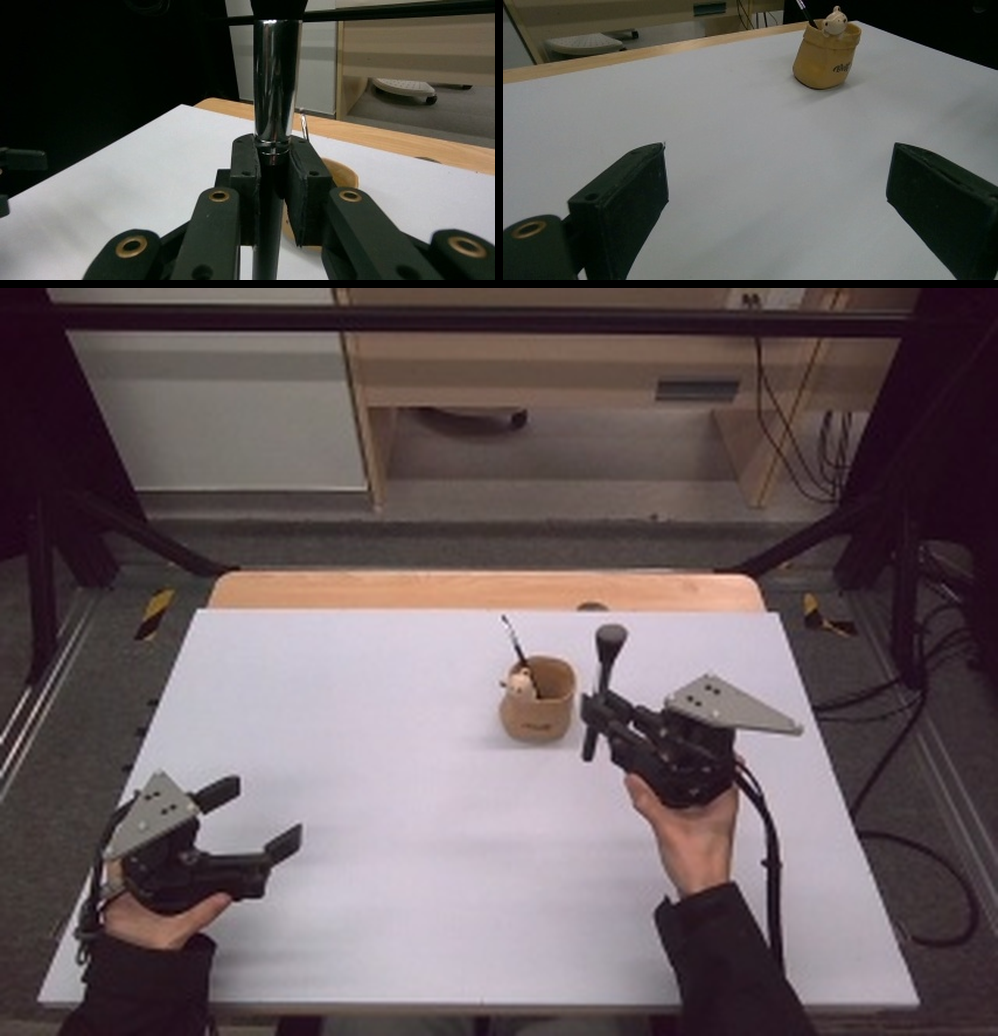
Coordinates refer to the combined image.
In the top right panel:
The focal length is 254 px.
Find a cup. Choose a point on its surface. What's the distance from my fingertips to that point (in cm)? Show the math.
Where the fingertips would meet: pixel (772, 156), depth ≈ 11.4 cm
Cup: pixel (825, 57), depth ≈ 33.4 cm
Forward = object depth - fingertip depth = 33.4 - 11.4 = 22.0 cm
Right of the fingertips ≈ 8.9 cm
Down from the fingertips ≈ -11.6 cm
Distance = √(forward² + right² + down²) = √(22.0² + 8.9² + (-11.6)²) = 26.4 cm
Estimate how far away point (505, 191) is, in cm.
20.1
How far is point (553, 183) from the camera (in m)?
0.210
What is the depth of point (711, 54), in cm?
43.2
